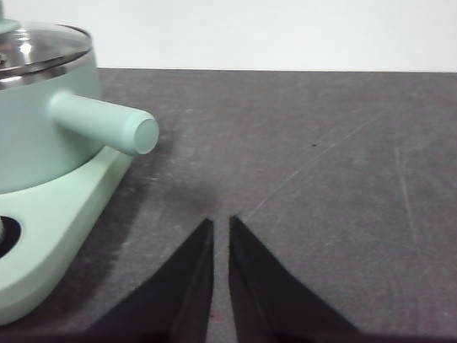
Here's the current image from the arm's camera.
Q: Turning the picture 90 degrees anticlockwise into portrait, which half would hold the handle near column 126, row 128, the top or bottom?
A: Bottom
Q: Which vertical edge of the frame is the closest one to the handle, right or left?
A: Left
